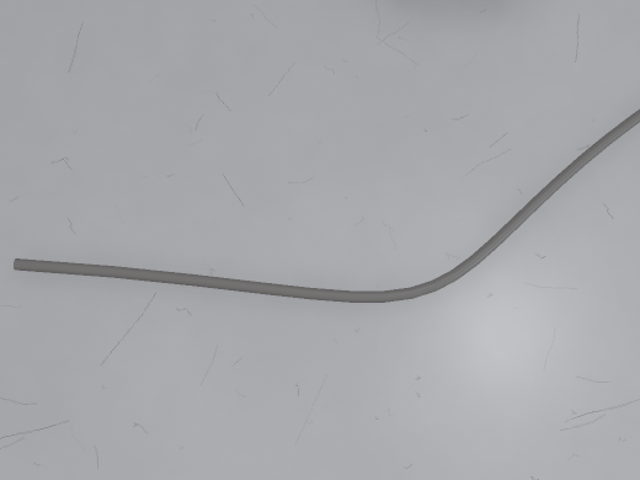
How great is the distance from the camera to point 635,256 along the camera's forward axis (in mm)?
455

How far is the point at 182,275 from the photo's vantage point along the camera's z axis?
44.2cm

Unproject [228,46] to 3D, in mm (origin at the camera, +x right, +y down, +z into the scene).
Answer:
(-54, -114, 491)

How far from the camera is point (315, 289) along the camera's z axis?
441mm

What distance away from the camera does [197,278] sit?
1.447ft

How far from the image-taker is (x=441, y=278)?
44.3 centimetres

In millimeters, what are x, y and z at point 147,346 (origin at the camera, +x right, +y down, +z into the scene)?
(-90, 55, 436)

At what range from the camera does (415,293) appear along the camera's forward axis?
44.1 centimetres

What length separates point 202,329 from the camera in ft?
1.440

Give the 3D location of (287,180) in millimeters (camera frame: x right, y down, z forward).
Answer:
(-18, -33, 465)

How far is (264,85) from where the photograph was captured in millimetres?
483

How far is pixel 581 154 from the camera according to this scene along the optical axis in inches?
18.44
